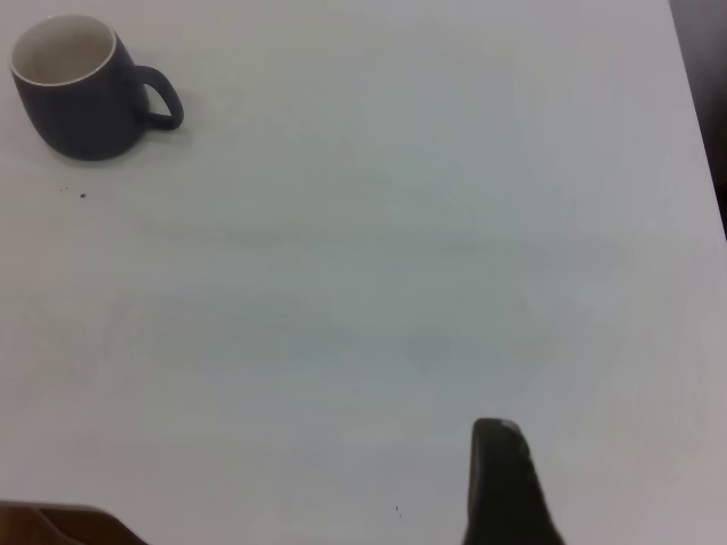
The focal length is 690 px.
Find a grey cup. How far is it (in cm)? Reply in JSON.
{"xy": [80, 97], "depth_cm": 51.7}
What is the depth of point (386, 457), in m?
0.471
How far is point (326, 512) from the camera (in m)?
0.454
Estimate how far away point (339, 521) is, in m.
0.452
